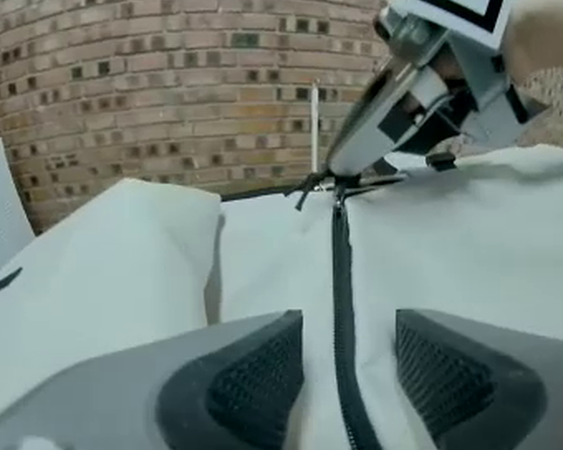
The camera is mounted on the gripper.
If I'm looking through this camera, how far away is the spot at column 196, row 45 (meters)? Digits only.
0.691
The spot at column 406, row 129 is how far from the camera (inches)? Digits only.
5.8
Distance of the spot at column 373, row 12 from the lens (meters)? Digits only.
0.666
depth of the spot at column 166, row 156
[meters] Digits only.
0.884
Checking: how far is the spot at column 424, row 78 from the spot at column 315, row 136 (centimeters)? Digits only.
78.7
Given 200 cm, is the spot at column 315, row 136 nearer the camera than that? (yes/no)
yes
